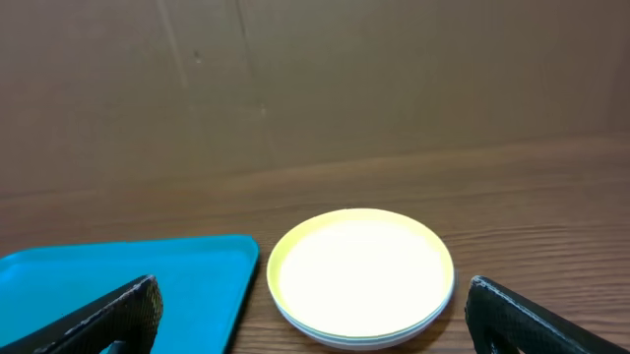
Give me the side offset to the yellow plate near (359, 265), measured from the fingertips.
2.0 inches to the right
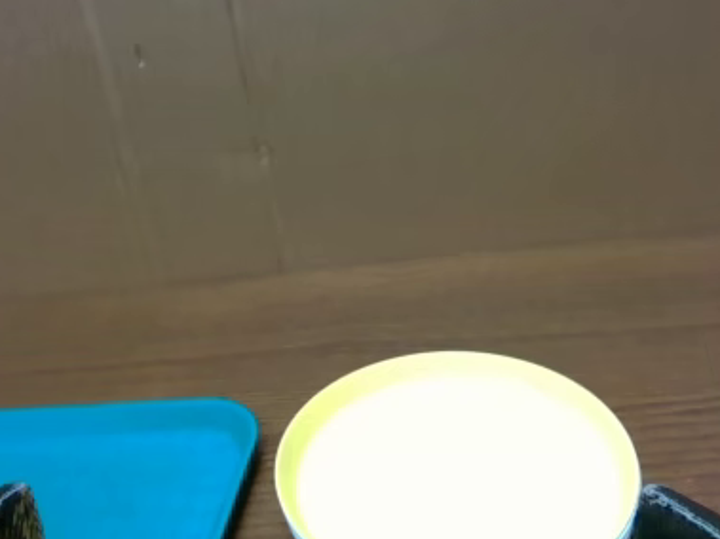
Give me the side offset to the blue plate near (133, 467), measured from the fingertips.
5.1 inches to the left
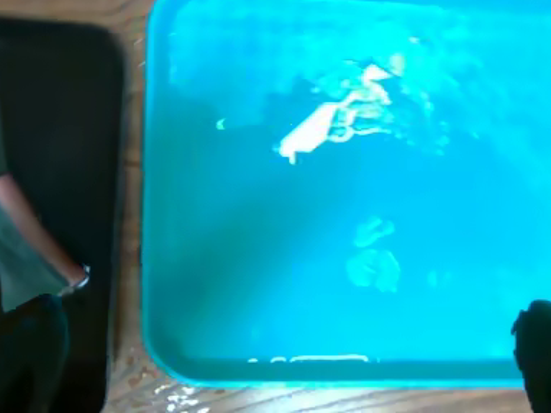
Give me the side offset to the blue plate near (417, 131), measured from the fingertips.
3.7 inches to the right
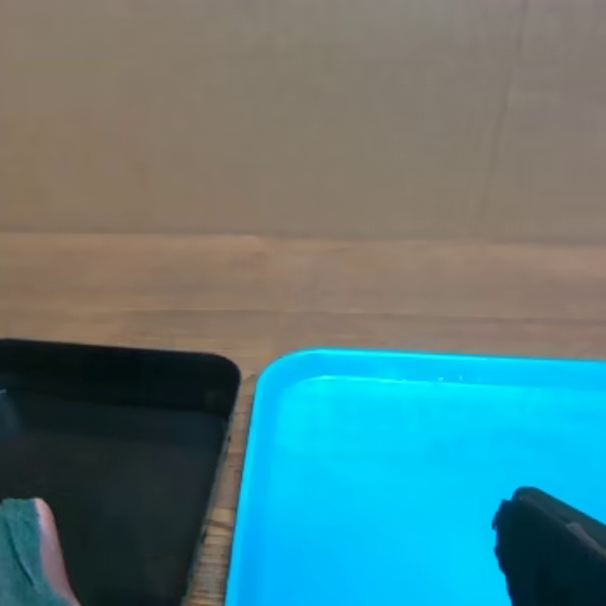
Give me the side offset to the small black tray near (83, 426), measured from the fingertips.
3.7 inches to the left
